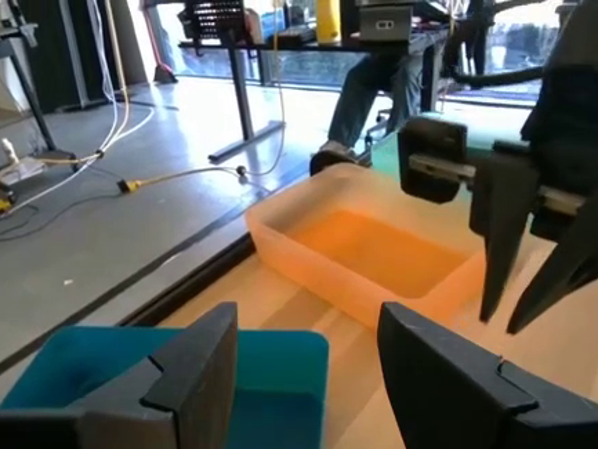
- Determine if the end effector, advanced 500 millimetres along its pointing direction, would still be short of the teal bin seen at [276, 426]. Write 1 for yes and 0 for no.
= 0
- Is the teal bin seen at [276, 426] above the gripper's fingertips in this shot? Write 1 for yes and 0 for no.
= 0
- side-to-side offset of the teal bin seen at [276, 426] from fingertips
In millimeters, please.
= 2 left
